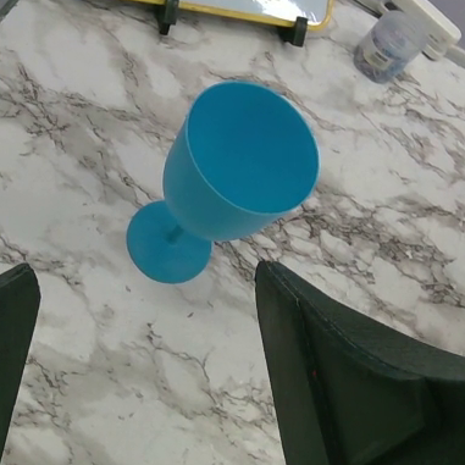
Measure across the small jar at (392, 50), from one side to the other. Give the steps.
Real span ≈ 5.4 cm
Opposite edges: (372, 30), (406, 64)
Span in the image = √((406 − 372)² + (64 − 30)²) = 48 px
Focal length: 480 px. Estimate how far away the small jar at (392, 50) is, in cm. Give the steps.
Distance = focal length × real span ÷ span in the image = 480 × 5.4 ÷ 48 = 54.0 cm
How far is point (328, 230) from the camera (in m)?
0.46
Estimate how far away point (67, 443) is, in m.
0.33
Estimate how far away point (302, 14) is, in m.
0.51
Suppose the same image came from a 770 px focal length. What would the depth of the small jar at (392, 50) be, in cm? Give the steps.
Distance = focal length × real span ÷ span in the image = 770 × 5.4 ÷ 48 = 86.6 cm
